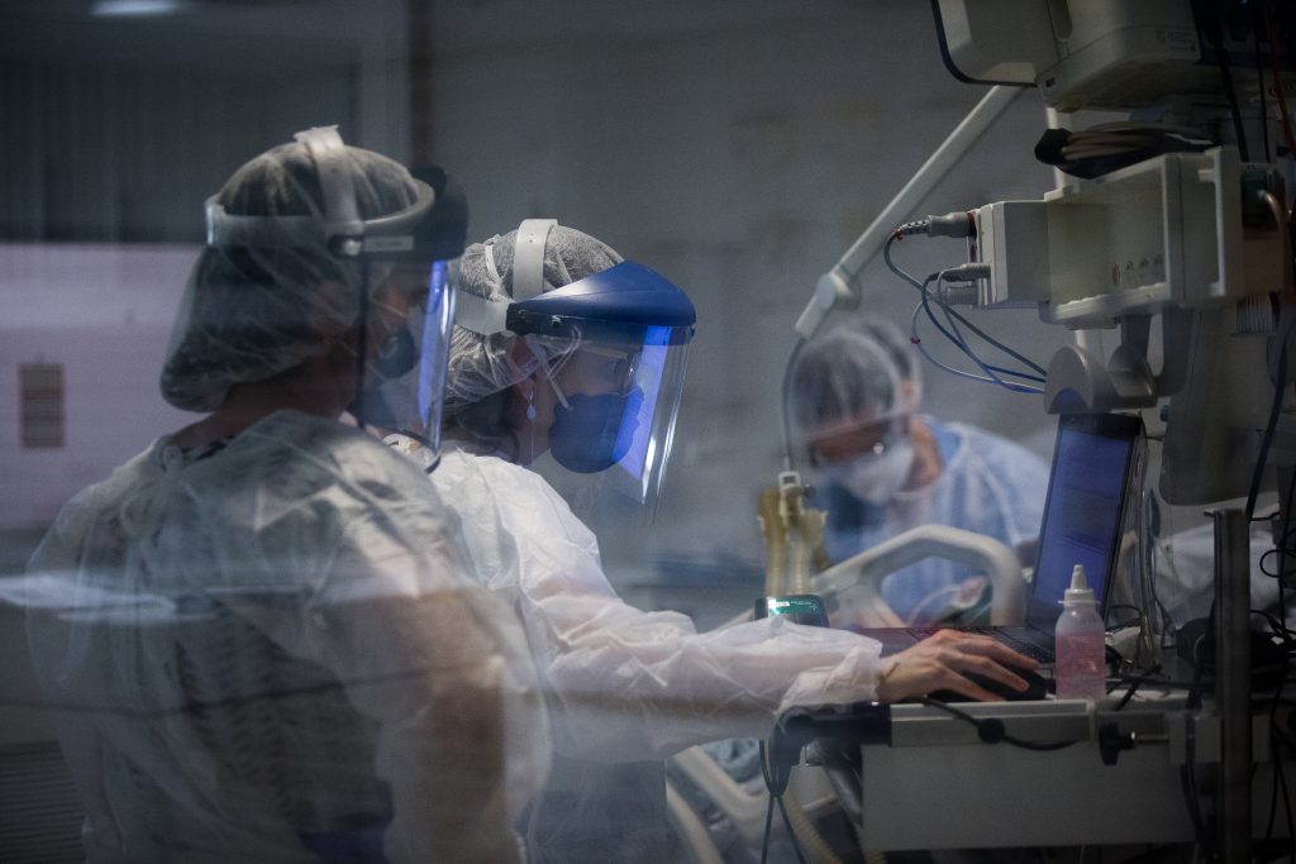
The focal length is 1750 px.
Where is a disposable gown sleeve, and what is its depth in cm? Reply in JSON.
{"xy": [632, 645], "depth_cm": 175.0}
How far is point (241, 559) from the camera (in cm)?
150.0
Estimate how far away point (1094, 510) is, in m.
1.895
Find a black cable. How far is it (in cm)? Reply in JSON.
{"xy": [995, 730], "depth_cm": 165.0}
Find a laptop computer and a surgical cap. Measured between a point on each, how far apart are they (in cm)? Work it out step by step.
Laptop computer: pixel (1065, 531), depth ≈ 196.2 cm
Surgical cap: pixel (275, 281), depth ≈ 152.1 cm
Difference across the image ≈ 82.6 cm
Depth difference = 196.2 − 152.1 = 44.1 cm
Straight-line distance = √(difference across the image² + depth difference²) = √(82.6² + 44.1²) = 93.6 cm
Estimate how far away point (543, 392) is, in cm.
197.2
